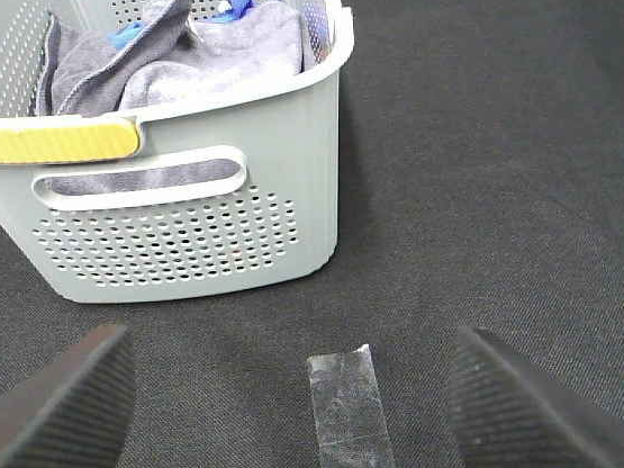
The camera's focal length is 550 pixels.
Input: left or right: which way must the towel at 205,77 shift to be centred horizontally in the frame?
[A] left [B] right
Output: B
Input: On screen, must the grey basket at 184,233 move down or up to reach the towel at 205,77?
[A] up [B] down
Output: A
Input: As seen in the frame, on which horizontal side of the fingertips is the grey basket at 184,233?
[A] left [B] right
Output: A
